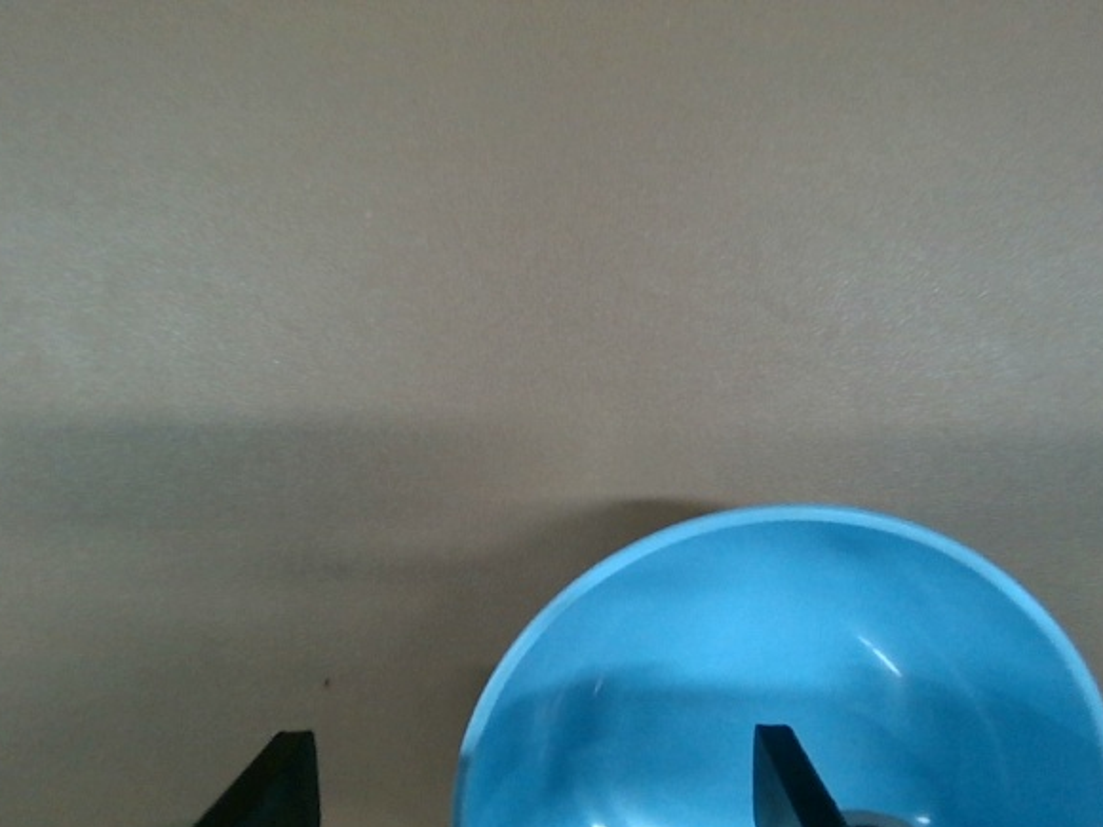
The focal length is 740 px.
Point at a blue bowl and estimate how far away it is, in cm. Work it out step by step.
Position in the image: (946, 711)
Opposite edges: (470, 723), (1097, 691)
Apparent size = sqrt((1097 - 470)**2 + (723 - 691)**2) = 628 px
Real size ~ 13.9 cm
Depth = focal length * real size / apparent size = 740 * 13.9 / 628 = 16.4 cm
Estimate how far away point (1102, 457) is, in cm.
19.4
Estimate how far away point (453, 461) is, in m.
0.196
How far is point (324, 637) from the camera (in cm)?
20.1
